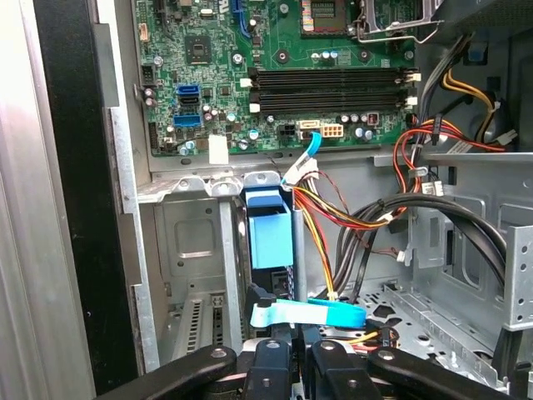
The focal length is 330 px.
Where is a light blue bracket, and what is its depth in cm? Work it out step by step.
Position in the image: (269, 212)
Opposite edges: (266, 188), (274, 266)
Size in the image = √((274 - 266)² + (266 - 188)²) = 78 px
True size ≈ 4.0 cm
Distance = focal length × true size / size in the image = 330 × 4.0 / 78 = 16.9 cm
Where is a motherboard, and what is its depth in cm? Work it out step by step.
Position in the image: (261, 74)
Opposite edges: (141, 78), (415, 78)
Size in the image = 415 - 141 = 274 px
True size ≈ 24.1 cm
Distance = focal length × true size / size in the image = 330 × 24.1 / 274 = 29.0 cm
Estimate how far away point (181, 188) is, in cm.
15.5
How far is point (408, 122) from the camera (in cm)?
31.1
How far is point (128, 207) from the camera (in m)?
0.143
